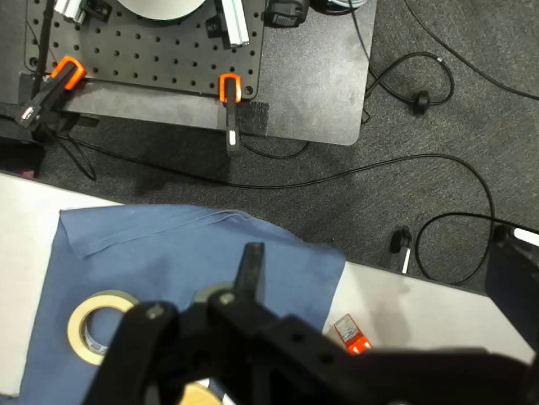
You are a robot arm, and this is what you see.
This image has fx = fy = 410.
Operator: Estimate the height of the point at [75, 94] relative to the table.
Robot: 1.7 centimetres
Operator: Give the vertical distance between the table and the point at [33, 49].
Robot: 2.5 centimetres
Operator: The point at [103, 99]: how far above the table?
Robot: 1.7 centimetres
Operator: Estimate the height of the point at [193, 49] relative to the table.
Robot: 2.5 centimetres
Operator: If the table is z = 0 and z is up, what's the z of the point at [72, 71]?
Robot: 4.7 centimetres
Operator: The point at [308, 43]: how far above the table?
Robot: 0.0 centimetres
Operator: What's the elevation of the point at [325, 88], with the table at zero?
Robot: 0.0 centimetres
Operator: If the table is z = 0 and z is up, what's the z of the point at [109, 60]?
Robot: 2.7 centimetres
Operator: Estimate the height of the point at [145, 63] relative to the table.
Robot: 2.6 centimetres
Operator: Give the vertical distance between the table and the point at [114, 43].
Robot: 2.5 centimetres
